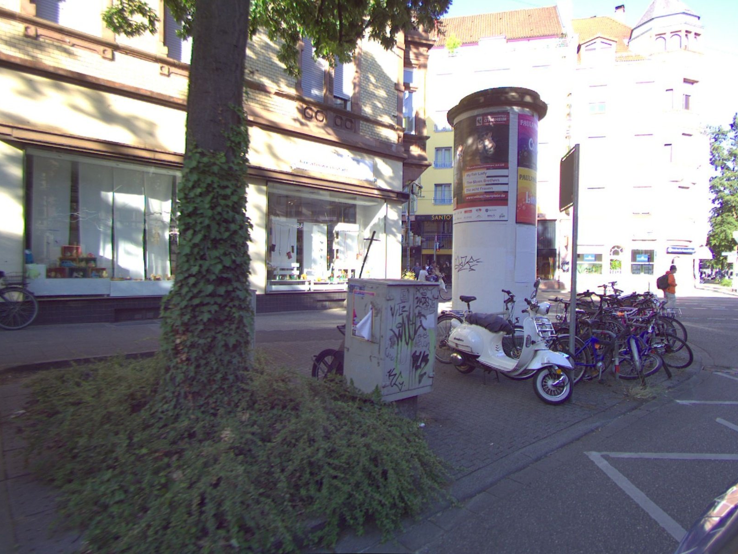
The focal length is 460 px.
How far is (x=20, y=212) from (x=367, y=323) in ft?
24.6

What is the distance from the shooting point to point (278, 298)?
11.5m

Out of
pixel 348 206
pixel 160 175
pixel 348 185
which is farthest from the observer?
pixel 348 206

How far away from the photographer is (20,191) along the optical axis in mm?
7974

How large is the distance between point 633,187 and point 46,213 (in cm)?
3459

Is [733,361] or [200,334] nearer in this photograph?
[200,334]

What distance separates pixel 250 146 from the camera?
3.51 m

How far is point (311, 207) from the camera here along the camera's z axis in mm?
17815

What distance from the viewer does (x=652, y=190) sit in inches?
1270

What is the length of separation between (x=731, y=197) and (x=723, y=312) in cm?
5248

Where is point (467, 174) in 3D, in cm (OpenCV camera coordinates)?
(162, -162, 753)

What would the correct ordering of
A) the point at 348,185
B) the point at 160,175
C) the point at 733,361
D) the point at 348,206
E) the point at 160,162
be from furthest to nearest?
the point at 348,206, the point at 348,185, the point at 160,175, the point at 160,162, the point at 733,361

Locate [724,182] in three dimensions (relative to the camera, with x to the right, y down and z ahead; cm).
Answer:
(4174, -1066, 5444)

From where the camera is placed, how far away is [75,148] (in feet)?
27.8

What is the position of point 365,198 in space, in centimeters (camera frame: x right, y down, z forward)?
(-12, -226, 1374)

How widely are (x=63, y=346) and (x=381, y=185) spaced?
9.43 metres

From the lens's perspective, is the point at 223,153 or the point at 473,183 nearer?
the point at 223,153

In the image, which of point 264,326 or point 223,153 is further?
point 264,326

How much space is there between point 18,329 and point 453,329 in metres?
7.19

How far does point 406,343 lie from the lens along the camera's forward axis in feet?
26.8

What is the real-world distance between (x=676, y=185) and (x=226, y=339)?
35.1m

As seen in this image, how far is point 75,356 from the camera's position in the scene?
5975 mm

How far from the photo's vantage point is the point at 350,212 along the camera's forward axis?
1558cm
